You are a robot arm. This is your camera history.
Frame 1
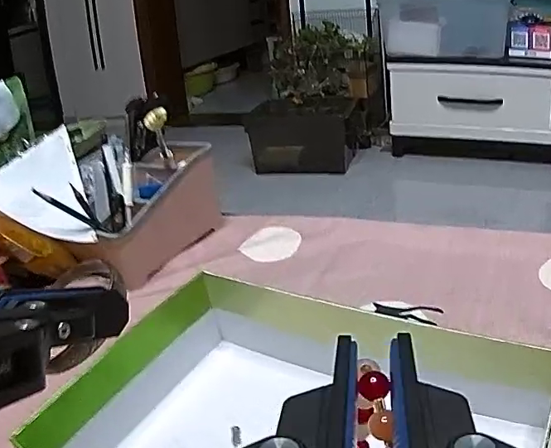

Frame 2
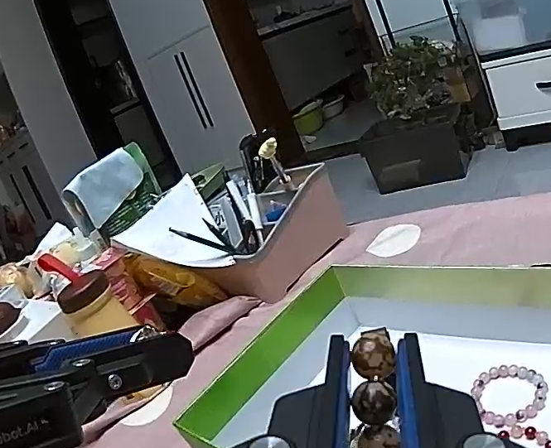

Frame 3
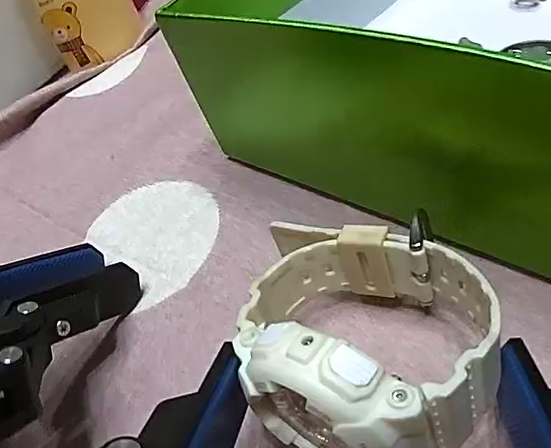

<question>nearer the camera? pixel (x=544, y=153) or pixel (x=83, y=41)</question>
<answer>pixel (x=544, y=153)</answer>
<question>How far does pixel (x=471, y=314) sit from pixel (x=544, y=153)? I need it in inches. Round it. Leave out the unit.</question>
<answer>2</answer>
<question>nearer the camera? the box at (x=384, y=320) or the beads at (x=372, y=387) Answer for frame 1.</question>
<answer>beads</answer>
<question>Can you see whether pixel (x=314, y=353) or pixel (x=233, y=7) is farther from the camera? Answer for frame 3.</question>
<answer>pixel (x=233, y=7)</answer>
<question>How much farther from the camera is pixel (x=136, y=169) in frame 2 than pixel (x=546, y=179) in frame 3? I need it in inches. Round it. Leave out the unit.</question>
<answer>28</answer>
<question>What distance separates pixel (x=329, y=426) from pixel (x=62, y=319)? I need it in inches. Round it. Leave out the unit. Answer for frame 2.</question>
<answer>21</answer>
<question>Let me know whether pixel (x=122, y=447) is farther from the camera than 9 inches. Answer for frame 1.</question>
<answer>Yes</answer>
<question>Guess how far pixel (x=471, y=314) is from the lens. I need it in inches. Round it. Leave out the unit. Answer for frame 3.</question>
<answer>5</answer>
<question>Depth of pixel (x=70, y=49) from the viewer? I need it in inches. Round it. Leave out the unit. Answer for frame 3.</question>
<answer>14</answer>
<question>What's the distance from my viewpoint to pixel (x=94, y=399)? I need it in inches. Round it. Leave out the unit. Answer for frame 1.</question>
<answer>13</answer>
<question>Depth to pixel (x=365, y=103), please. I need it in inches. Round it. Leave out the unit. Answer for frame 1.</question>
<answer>79</answer>
